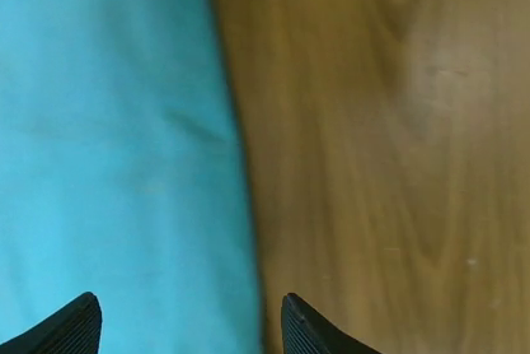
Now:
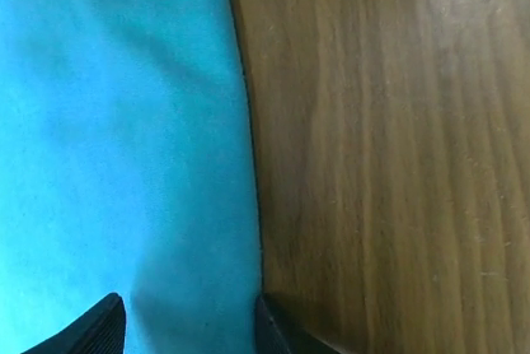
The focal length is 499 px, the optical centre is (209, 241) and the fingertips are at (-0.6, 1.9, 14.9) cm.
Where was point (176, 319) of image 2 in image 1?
[201, 298]
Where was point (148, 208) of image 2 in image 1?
[177, 228]
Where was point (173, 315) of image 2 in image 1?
[199, 295]
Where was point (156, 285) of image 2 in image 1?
[184, 278]
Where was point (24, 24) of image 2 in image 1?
[95, 110]
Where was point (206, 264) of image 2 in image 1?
[218, 262]
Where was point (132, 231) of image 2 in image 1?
[169, 242]
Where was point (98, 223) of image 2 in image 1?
[145, 240]
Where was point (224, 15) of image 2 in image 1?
[225, 96]
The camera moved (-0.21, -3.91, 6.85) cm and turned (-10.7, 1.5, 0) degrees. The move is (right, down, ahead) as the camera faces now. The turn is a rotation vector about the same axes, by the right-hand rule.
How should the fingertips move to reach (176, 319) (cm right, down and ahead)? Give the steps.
Same point in image 1: (201, 298)
Lens distortion: small
With the camera's turn undone = (201, 298) rotated by (10.7, -1.5, 0) degrees = (188, 205)
Shift in y = 205 - 319 = -114 px
Pixels from centre = 205 - 241 = -36 px
Depth = (focal length * move down - pixels from centre * move ahead) / shift = (499 * (-3.91) - (-36) * 6.85) / (-114) = (-1951.09 - (-246.6)) / (-114) = -1704.49 / (-114) = 15.0 cm
Right of the camera = (x - centre x) * depth / focal length = (176 - 209) * 15.0 / 499 = -1.0 cm
Down from the camera = (y - centre y) * depth / focal length = (319 - 241) * 15.0 / 499 = 2.3 cm
From the fingertips = (right, down, depth) - fingertips = (-1.0, 2.3, 15.0) - (-0.6, 1.9, 14.9) = (-0.4, 0.4, 0.1) cm
Between the fingers? yes
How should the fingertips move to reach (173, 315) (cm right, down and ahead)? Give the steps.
Same point in image 1: (199, 295)
Lens distortion: small
With the camera's turn undone = (199, 295) rotated by (10.7, -1.5, 0) degrees = (186, 202)
Shift in y = 202 - 315 = -113 px
Pixels from centre = 202 - 241 = -39 px
Depth = (focal length * move down - pixels from centre * move ahead) / shift = (499 * (-3.91) - (-39) * 6.85) / (-113) = (-1951.09 - (-267.15)) / (-113) = -1683.94 / (-113) = 14.9 cm
Right of the camera = (x - centre x) * depth / focal length = (173 - 209) * 14.9 / 499 = -1.1 cm
Down from the camera = (y - centre y) * depth / focal length = (315 - 241) * 14.9 / 499 = 2.2 cm
From the fingertips = (right, down, depth) - fingertips = (-1.1, 2.2, 14.9) - (-0.6, 1.9, 14.9) = (-0.5, 0.3, 0.0) cm
Between the fingers? yes
